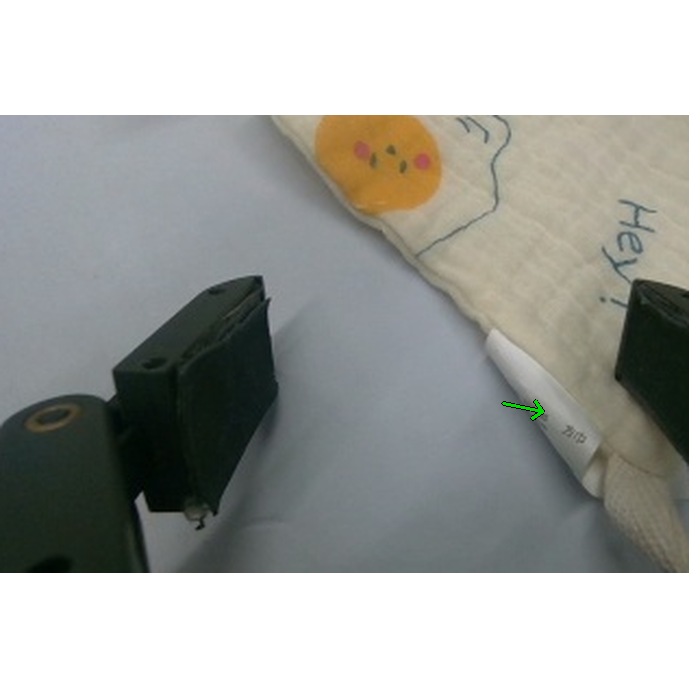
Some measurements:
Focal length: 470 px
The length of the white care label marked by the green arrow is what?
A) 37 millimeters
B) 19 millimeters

A)

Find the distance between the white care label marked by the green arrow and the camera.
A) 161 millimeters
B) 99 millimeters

B)

